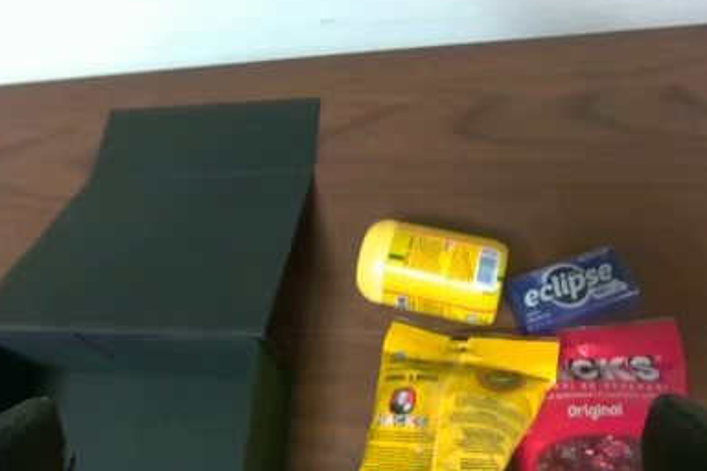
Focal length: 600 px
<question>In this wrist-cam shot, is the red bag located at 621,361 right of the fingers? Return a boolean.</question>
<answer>True</answer>
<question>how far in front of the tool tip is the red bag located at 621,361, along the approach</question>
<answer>About 230 mm.</answer>
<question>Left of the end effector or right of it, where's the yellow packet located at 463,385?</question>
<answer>I'd say right.</answer>
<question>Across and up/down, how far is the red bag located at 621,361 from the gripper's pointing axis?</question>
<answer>To center the red bag located at 621,361 on the tool axis, the gripper moves 170 mm right and 158 mm down.</answer>
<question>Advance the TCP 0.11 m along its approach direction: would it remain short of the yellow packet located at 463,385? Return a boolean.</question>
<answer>True</answer>
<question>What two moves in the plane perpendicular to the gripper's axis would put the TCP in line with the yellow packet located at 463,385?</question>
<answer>Move the gripper 69 mm right and 161 mm down.</answer>
